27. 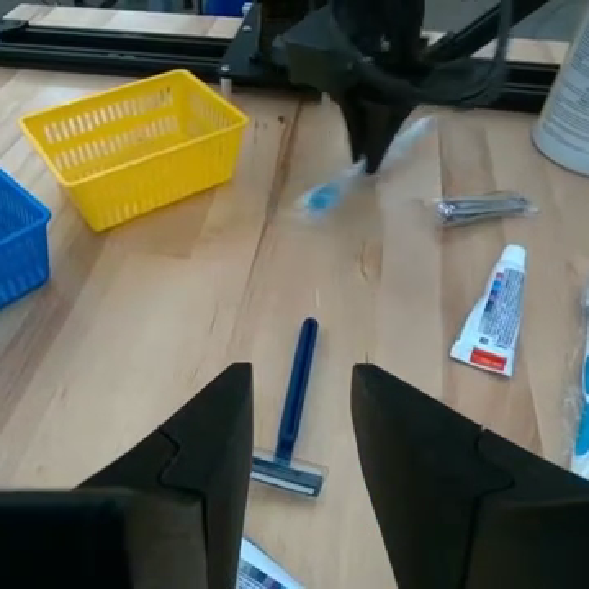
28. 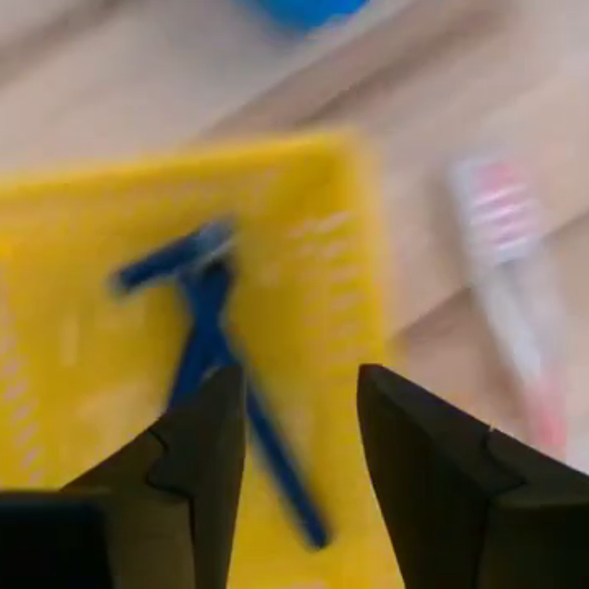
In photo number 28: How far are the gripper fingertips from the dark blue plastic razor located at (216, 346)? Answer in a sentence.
Distance from the claw tips to the dark blue plastic razor located at (216, 346) is estimated at 6.6 centimeters.

